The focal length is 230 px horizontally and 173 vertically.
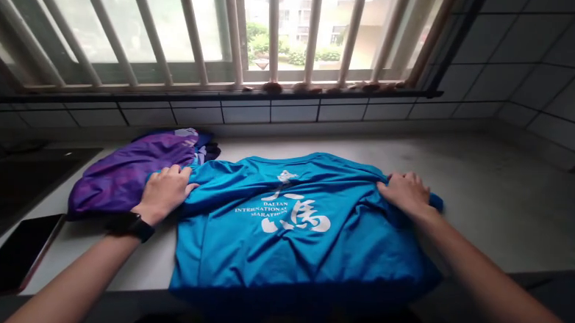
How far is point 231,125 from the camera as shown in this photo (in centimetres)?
72.7

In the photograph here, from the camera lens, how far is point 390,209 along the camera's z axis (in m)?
0.481

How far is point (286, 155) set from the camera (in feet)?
2.176

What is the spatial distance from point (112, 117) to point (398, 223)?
84.5 cm

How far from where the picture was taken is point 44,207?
18.78 inches

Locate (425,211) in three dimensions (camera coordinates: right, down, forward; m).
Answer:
(0.228, 0.107, 0.425)

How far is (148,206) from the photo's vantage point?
36.9 cm

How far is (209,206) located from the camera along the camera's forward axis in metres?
0.472

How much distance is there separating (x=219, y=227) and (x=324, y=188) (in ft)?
0.824

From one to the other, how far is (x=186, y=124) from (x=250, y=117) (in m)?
0.209

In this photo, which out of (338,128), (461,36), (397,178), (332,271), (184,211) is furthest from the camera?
(338,128)

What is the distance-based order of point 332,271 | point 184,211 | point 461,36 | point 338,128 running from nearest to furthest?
point 332,271
point 184,211
point 461,36
point 338,128

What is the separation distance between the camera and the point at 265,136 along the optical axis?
0.787 m

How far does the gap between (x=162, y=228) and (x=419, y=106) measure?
2.723ft

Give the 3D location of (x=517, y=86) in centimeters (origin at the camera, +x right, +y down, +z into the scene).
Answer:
(68.3, -30.0, 72.4)

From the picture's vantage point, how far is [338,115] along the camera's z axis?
0.742m

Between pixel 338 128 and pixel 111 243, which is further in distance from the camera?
pixel 338 128

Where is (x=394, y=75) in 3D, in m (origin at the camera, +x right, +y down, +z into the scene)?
(0.353, -0.381, 0.761)

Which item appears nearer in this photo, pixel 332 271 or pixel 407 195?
pixel 332 271

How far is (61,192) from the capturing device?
0.502 metres

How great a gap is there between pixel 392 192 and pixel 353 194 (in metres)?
0.080

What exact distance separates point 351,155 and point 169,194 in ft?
1.663

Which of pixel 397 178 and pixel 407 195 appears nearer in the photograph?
pixel 407 195
